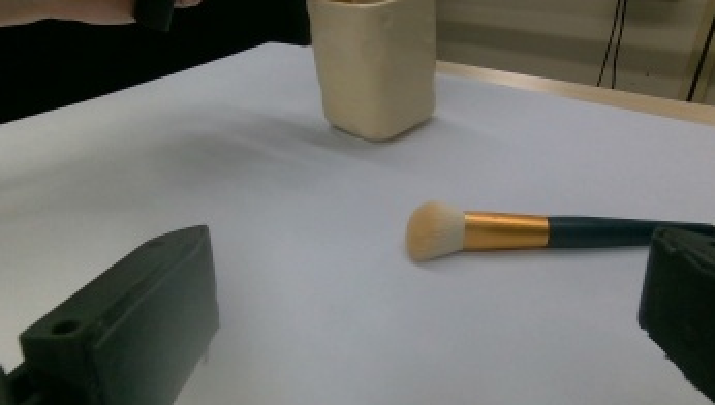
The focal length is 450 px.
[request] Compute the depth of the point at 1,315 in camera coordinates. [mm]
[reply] 251mm
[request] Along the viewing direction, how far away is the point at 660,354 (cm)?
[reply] 18.1cm
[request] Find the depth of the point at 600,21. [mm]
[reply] 1287mm
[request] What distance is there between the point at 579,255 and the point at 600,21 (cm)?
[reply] 133.2cm
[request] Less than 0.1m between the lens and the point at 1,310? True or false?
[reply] false
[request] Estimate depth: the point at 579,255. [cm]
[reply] 23.8cm
